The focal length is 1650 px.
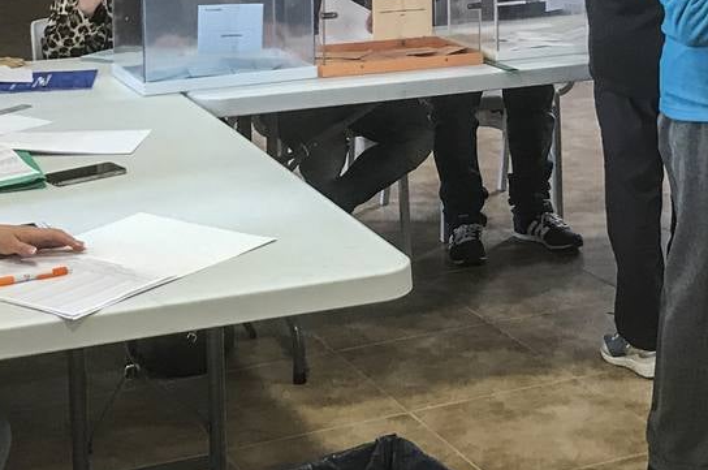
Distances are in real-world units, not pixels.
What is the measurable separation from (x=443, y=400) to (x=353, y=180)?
2.81ft

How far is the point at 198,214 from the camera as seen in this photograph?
105 inches

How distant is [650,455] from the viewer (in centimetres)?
328

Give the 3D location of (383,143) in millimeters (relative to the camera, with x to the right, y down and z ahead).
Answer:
(79, -248, 4475)

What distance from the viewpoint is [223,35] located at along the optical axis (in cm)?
375

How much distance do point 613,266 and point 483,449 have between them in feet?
4.49

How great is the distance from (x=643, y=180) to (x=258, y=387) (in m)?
1.02

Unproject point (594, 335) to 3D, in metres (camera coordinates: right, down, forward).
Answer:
(0.61, 0.25, 4.21)

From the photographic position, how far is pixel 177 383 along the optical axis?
12.8 ft

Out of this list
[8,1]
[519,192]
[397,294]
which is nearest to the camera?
[397,294]

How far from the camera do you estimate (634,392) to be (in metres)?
3.82

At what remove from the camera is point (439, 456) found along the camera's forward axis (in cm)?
349

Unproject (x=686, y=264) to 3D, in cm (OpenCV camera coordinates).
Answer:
(61, 5, 305)

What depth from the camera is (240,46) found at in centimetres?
377

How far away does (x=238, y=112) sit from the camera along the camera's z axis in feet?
11.9

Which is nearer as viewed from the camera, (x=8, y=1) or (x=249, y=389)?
(x=249, y=389)

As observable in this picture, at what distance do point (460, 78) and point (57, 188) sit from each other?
125 centimetres

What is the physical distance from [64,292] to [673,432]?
1368 mm

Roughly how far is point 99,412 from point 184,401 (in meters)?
0.70

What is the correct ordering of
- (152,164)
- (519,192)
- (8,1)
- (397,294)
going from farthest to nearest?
(8,1)
(519,192)
(152,164)
(397,294)

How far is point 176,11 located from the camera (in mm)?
3714

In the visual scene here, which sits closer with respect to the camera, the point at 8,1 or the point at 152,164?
the point at 152,164

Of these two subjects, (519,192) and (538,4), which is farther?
(519,192)
